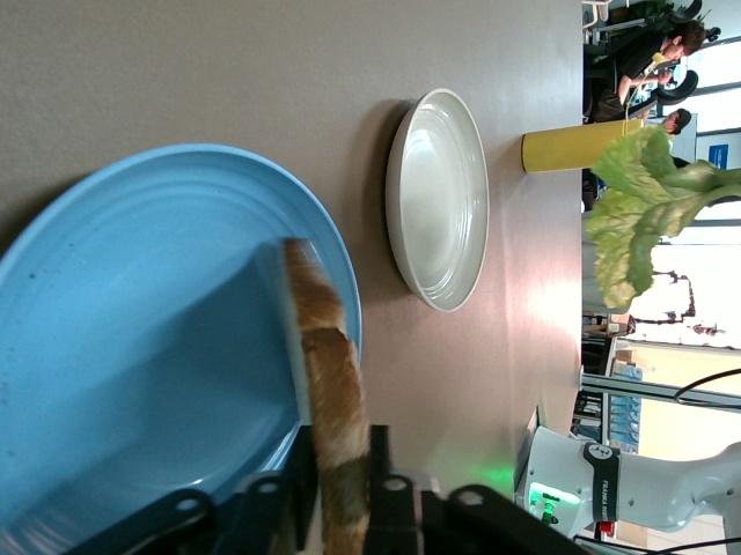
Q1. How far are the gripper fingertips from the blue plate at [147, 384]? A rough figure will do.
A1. 94 millimetres away.

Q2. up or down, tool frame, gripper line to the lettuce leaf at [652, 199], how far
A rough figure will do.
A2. Should be 106 millimetres up.

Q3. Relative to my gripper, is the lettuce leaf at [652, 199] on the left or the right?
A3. Right, as far as I can tell.

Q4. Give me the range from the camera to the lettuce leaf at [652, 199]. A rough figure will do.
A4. Depth: 302 millimetres.

